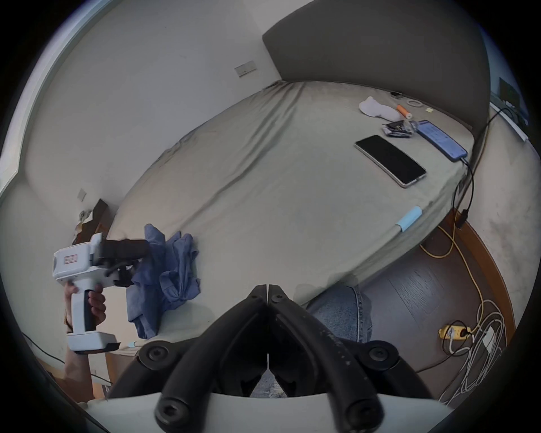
(1) Camera distance of point (246, 91)?
Solution: 43.8 inches
(2) Say which is more distant from the camera: point (138, 170) or point (170, 313).
Solution: point (138, 170)
(3) Guess how far point (199, 202) is from the lens.
Solution: 16.1 inches
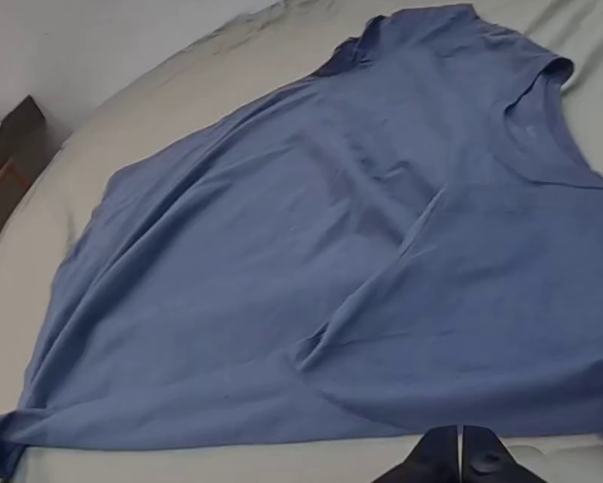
(4) Camera distance of point (343, 257)?
Solution: 11.7 inches
(5) Say which is more distant from the camera: point (323, 107) or point (375, 203).
Solution: point (323, 107)
(6) Guess how far point (185, 57) is from the lens.
Solution: 52.3 inches
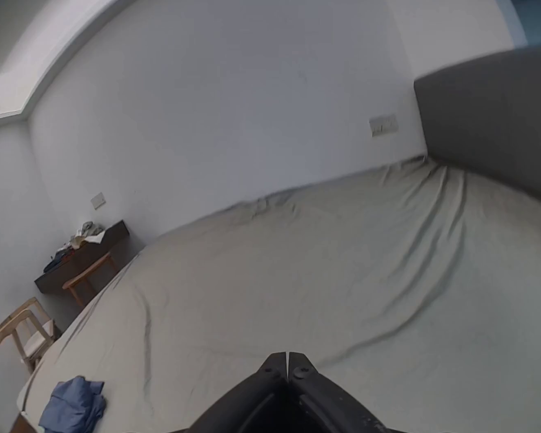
(7) Camera distance of point (226, 126)?
Solution: 54.1 inches
(8) Say which is more distant from the camera: point (210, 128) or point (407, 280).
Solution: point (210, 128)
(9) Guess how far point (144, 264) is from the lens.
Solution: 44.7 inches
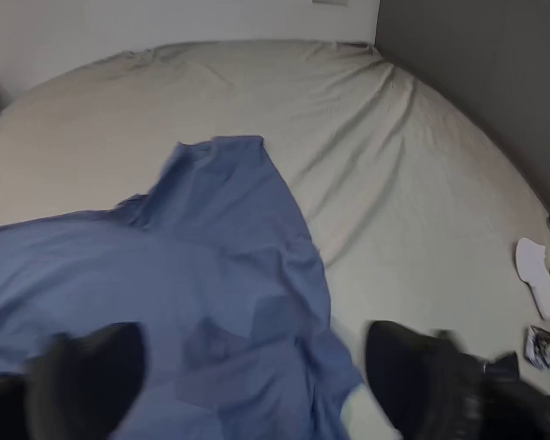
(10) Camera distance of point (257, 3)?
Solution: 32.0 inches
(11) Say which is more distant from the camera: point (233, 199) or point (254, 301).
Solution: point (233, 199)
(12) Guess how far point (311, 76) is from the lens.
Solution: 24.1 inches
